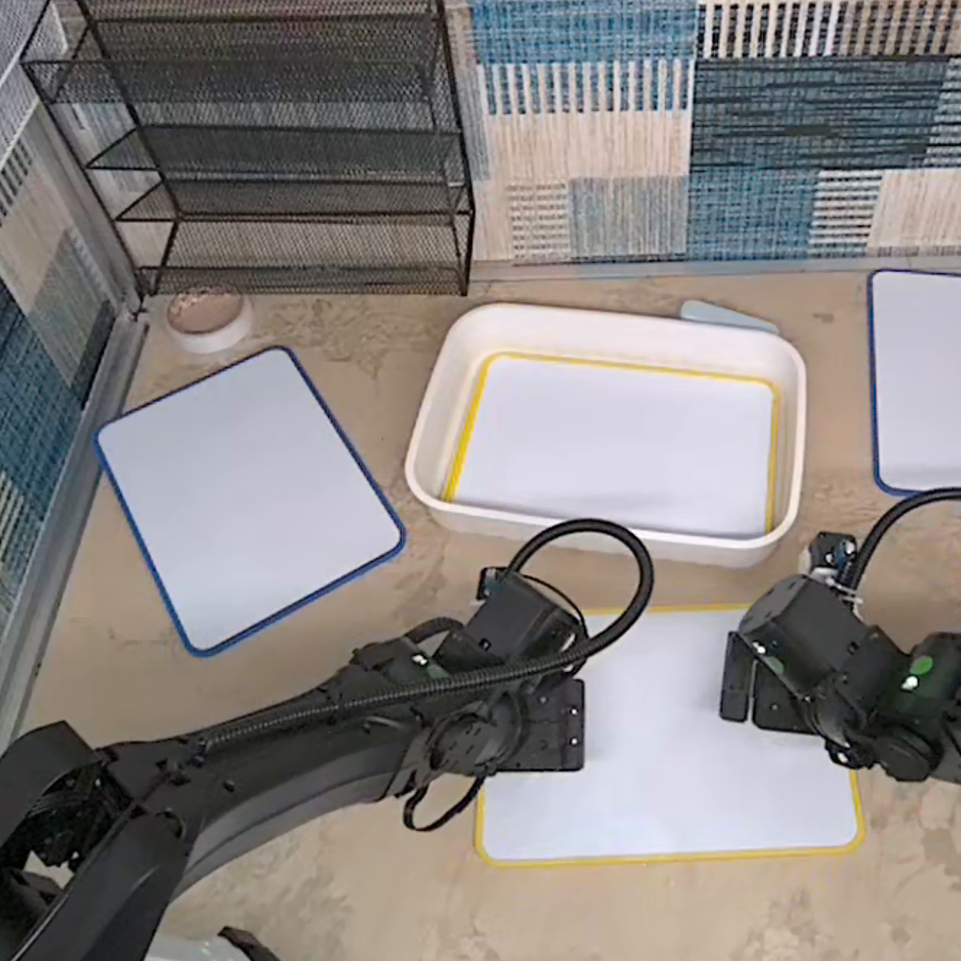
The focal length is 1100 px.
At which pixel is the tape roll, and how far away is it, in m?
(207, 320), 1.186 m
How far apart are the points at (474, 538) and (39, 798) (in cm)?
55.2
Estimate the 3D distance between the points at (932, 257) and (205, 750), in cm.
100.4
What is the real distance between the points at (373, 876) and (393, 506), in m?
0.328
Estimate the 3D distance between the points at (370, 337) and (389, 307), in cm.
4.6
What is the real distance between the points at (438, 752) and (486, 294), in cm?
66.5
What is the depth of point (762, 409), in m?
1.089
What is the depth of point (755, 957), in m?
0.798
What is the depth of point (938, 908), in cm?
82.0
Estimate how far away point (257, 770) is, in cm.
51.2
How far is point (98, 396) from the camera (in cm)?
119.8
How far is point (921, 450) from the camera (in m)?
1.077
